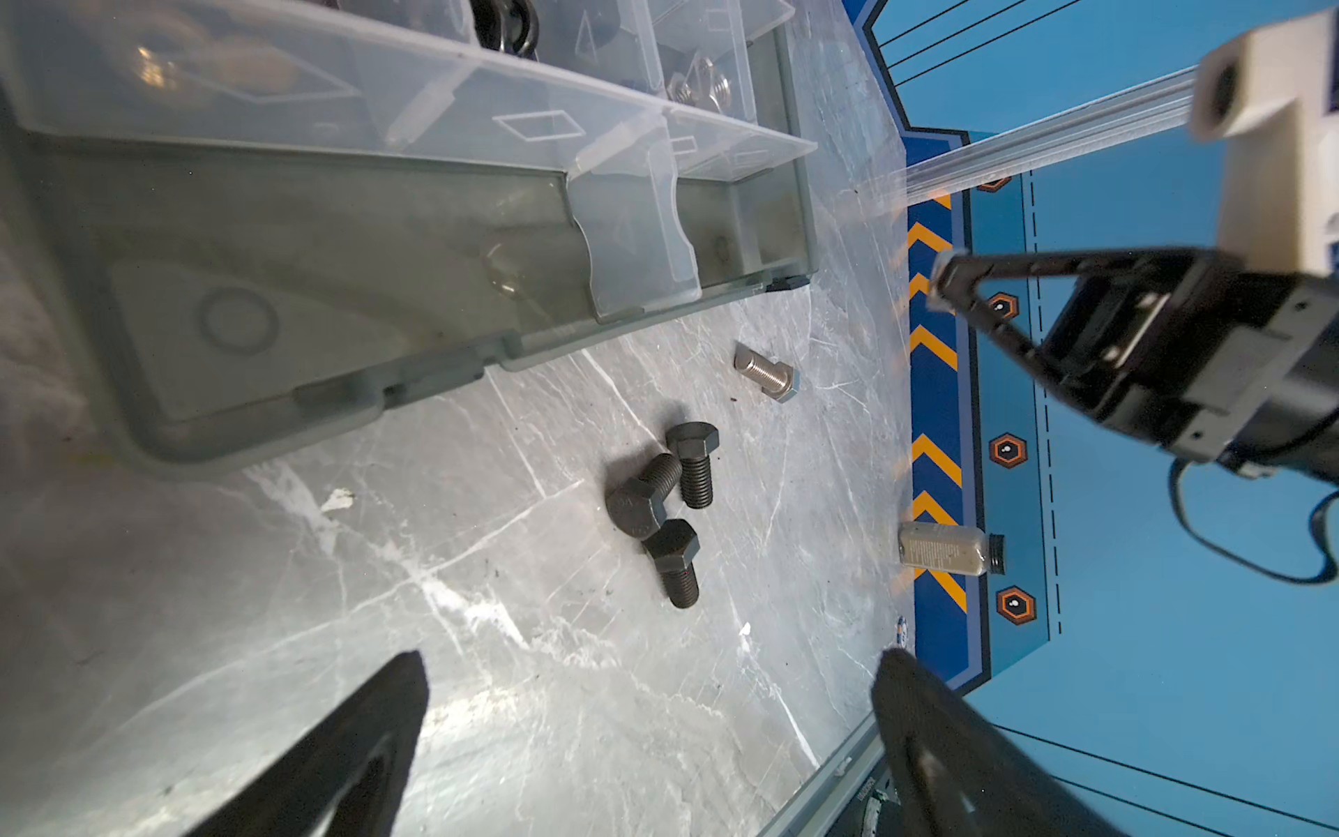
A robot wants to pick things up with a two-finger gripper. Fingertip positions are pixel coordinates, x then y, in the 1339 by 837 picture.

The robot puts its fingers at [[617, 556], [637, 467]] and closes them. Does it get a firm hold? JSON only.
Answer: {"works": false, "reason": "blocked"}

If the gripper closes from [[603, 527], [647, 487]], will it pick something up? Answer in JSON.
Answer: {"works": true}

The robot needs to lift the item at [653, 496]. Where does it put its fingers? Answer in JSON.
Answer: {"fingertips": [[593, 538], [652, 474]]}

